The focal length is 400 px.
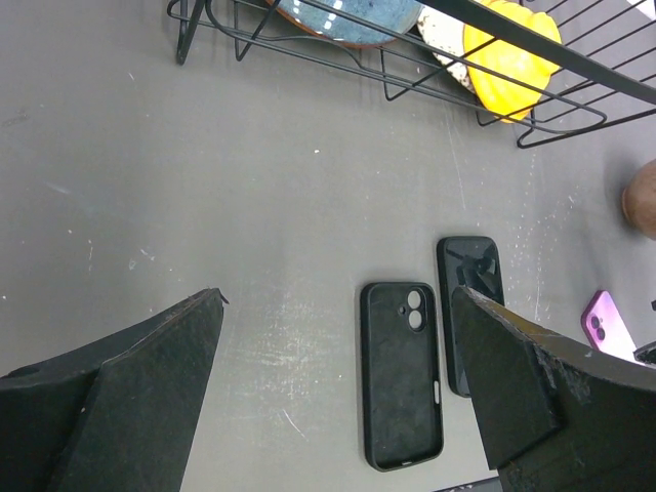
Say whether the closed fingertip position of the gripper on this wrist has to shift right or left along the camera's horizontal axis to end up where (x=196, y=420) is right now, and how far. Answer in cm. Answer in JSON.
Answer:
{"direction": "left", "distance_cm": 4.4}

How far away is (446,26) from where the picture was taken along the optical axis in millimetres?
379

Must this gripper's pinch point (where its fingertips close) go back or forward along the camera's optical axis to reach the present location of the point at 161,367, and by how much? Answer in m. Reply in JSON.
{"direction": "back", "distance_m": 0.049}

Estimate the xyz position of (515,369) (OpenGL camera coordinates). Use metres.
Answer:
(0.044, -0.030, -0.097)

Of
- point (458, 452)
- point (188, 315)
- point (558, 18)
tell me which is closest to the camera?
point (188, 315)

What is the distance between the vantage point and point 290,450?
291mm

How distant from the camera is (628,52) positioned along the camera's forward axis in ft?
2.175

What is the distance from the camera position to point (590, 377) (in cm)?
6.8

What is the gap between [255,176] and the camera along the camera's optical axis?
1.000ft

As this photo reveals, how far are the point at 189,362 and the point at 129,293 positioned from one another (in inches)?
6.28

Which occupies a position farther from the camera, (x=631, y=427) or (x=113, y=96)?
(x=113, y=96)

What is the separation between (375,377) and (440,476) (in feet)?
0.383

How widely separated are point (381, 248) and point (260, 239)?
11.2cm

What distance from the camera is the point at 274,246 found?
30.5 centimetres

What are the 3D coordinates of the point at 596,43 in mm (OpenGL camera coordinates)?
(405, 313, -611)

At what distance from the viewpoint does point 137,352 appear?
8.9 cm

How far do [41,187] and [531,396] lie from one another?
0.895 ft

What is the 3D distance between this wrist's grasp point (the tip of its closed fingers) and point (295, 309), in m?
0.163

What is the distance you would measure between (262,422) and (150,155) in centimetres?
20.2

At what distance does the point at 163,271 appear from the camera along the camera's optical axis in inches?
10.40

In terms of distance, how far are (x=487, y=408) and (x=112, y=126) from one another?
0.269 m

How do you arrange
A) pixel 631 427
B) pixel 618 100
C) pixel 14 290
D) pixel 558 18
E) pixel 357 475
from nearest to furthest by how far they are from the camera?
pixel 631 427, pixel 14 290, pixel 357 475, pixel 558 18, pixel 618 100

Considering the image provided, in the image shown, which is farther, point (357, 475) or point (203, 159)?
point (357, 475)

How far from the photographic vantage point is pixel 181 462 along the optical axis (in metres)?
0.113

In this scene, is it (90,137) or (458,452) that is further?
(458,452)

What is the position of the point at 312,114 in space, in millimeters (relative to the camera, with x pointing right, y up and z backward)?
(-18, 112, -337)

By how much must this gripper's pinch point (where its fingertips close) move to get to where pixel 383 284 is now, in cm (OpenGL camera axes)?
(4.2, -1.3, -19.3)
